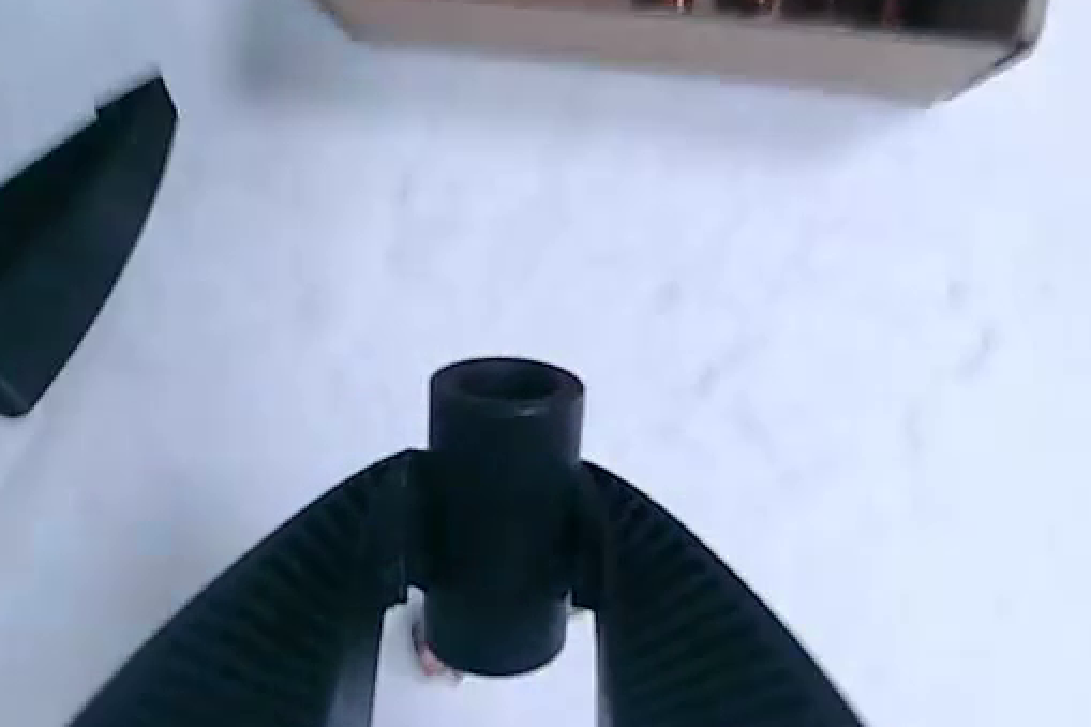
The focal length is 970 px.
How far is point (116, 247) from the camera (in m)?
0.179
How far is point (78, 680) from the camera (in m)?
0.284
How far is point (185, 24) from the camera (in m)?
0.257
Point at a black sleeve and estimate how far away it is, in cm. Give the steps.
Pixel: (504, 535)
Endpoints: (483, 676), (527, 360)
Size in pixels = √((527 − 483)² + (676 − 360)²) = 319 px
Real size ≈ 4.5 cm
Depth = focal length × real size ÷ size in pixels = 970 × 4.5 ÷ 319 = 13.7 cm
